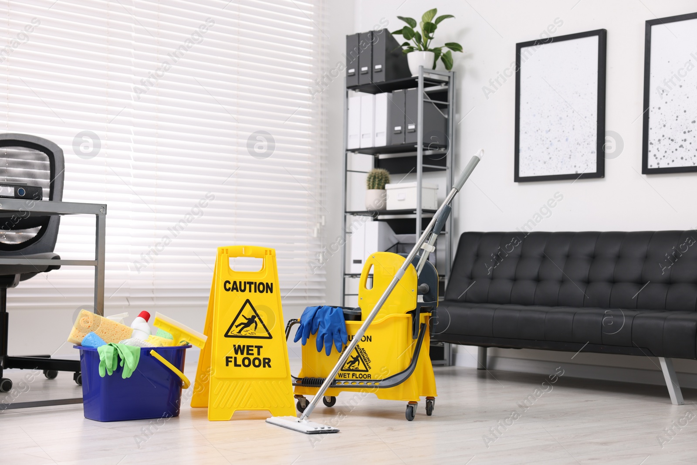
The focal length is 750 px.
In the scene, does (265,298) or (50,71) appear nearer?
(265,298)

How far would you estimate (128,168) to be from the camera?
437cm

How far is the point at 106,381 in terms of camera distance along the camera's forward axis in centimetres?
252

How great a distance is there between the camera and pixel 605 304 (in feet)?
12.0

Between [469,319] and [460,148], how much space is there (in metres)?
1.31

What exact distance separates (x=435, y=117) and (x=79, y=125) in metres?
2.08

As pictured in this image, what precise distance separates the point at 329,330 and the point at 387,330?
0.69 ft

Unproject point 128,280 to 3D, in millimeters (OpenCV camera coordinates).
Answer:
(-1284, 282, 4352)

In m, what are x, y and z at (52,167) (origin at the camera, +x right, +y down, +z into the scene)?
(-1.31, -0.29, 3.31)

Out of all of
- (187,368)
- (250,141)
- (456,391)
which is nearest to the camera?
(456,391)

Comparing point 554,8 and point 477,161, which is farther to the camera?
point 554,8

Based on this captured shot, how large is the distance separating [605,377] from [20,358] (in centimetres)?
288

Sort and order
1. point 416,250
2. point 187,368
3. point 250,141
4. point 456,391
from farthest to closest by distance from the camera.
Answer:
point 250,141 > point 187,368 > point 456,391 > point 416,250

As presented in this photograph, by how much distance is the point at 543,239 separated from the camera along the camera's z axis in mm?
4047

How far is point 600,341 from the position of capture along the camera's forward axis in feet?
10.9

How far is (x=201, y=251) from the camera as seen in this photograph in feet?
15.3

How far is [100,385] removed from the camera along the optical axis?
254 cm

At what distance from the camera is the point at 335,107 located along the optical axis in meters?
5.35

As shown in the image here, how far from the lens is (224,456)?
207cm

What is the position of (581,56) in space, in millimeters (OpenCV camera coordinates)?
(1276, -960, 4082)

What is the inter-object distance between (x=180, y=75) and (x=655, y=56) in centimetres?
272

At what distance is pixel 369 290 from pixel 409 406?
44 centimetres
